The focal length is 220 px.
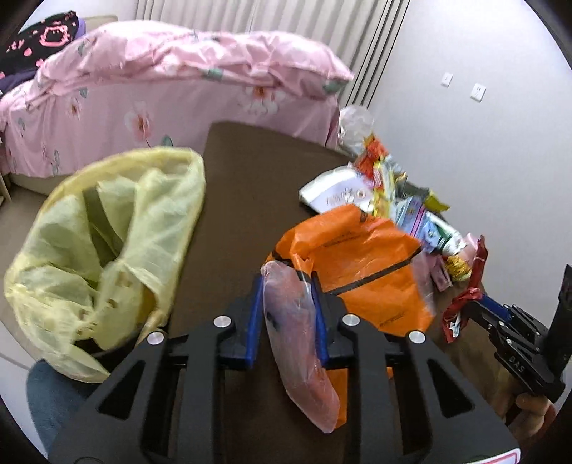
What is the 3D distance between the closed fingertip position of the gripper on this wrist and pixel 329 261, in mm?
32

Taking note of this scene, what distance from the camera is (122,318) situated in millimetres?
114

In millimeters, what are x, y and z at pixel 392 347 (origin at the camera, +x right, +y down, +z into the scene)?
(40, 44, 65)

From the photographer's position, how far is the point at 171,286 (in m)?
0.134

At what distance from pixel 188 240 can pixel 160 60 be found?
0.496 m

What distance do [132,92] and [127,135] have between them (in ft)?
0.418

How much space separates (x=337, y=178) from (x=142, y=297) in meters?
0.241

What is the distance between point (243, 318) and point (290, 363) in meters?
0.038

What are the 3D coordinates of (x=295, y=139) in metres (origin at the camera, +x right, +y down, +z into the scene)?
(0.022, -0.170, 0.397)

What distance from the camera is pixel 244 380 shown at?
0.111 meters

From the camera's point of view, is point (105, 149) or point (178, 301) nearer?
point (178, 301)

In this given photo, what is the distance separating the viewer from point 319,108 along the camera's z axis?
16.73 inches

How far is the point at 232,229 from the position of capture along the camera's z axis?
19.3 centimetres

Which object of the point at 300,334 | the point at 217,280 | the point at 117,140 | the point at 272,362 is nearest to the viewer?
the point at 300,334

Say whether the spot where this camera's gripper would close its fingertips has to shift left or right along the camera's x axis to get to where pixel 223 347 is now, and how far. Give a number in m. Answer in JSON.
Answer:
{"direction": "left", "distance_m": 0.021}

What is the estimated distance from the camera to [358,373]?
0.169 ft

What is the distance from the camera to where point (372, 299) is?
0.429 feet

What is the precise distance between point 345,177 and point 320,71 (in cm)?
25.0

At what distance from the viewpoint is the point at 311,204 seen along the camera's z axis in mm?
242

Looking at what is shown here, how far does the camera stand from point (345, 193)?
24.8cm

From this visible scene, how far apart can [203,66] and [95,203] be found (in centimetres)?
36.1

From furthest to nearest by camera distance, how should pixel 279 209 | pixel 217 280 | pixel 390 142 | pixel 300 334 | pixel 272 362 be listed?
1. pixel 390 142
2. pixel 279 209
3. pixel 217 280
4. pixel 272 362
5. pixel 300 334

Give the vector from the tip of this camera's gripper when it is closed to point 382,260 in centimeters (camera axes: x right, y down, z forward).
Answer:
(6.9, -1.3, 1.0)

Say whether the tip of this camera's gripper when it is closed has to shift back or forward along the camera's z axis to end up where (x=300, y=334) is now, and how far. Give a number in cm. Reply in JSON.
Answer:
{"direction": "back", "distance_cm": 3.9}

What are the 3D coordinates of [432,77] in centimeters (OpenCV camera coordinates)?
(97.4, -98.5, 92.5)

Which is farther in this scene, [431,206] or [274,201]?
[431,206]

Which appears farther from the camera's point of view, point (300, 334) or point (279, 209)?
point (279, 209)
